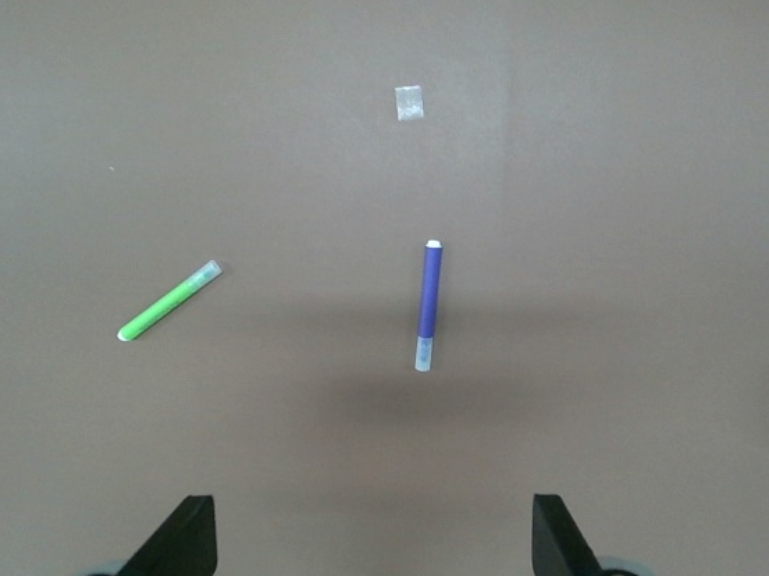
If tape were laid horizontally from the left edge of the picture, which would it reach using less tape, the green pen at pixel (212, 270) or the purple pen at pixel (434, 248)?
The green pen.
Is nudging the green pen at pixel (212, 270) to the right in the camera frame the way to close the gap between it and the gripper?
Yes.
